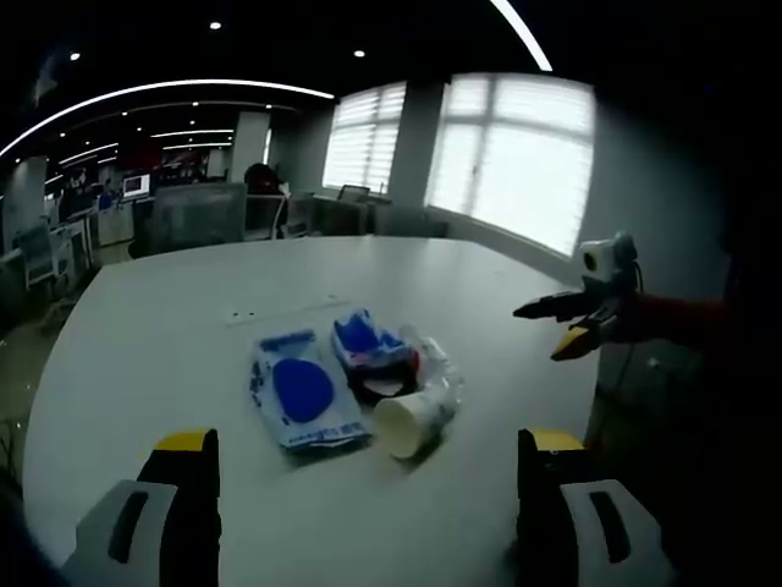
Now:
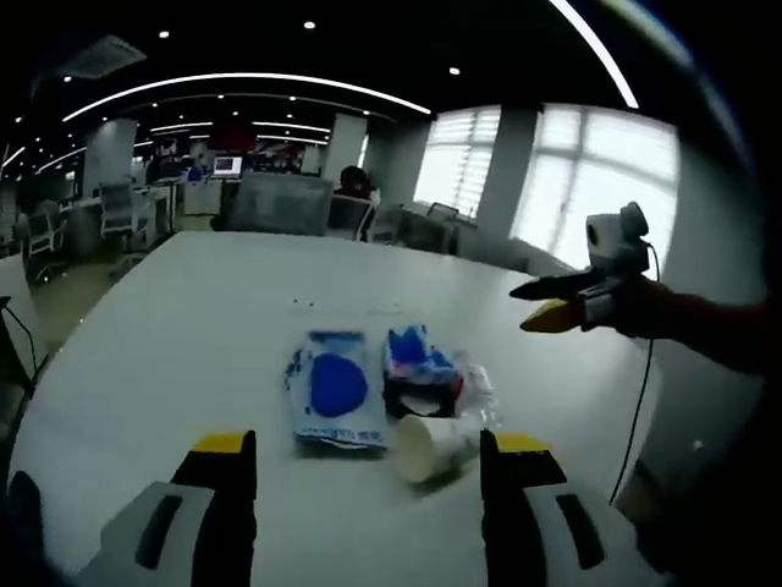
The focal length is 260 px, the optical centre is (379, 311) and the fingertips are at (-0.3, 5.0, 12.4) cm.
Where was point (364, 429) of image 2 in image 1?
[344, 423]
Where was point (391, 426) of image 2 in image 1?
[367, 413]
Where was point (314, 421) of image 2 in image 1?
[296, 429]
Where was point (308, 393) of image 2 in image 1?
[279, 403]
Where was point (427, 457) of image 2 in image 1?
[411, 433]
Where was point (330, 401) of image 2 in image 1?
[303, 406]
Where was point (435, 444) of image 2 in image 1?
[416, 419]
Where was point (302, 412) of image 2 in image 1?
[281, 424]
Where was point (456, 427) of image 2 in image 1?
[426, 398]
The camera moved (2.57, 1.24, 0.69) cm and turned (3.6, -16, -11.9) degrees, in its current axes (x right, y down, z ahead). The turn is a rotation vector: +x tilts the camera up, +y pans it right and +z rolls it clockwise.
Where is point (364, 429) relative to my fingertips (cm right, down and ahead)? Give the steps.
Match in image 1: (344, 423)
Lens distortion: too large to triangulate
Depth ≈ 27.3 cm
Right of the camera ≈ -1.6 cm
Down from the camera ≈ 13.4 cm
Offset = (right, down, depth) - fingertips = (-1.6, 13.4, 27.3) - (-0.3, 5.0, 12.4) = (-1.3, 8.4, 14.9) cm
If I closed now, would that point be between the fingertips? no
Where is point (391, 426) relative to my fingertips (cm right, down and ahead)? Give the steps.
Match in image 1: (367, 413)
Lens distortion: too large to triangulate
Depth ≈ 29.1 cm
Right of the camera ≈ 1.5 cm
Down from the camera ≈ 13.8 cm
Offset = (right, down, depth) - fingertips = (1.5, 13.8, 29.1) - (-0.3, 5.0, 12.4) = (1.8, 8.8, 16.7) cm
If I closed now, would that point be between the fingertips? no
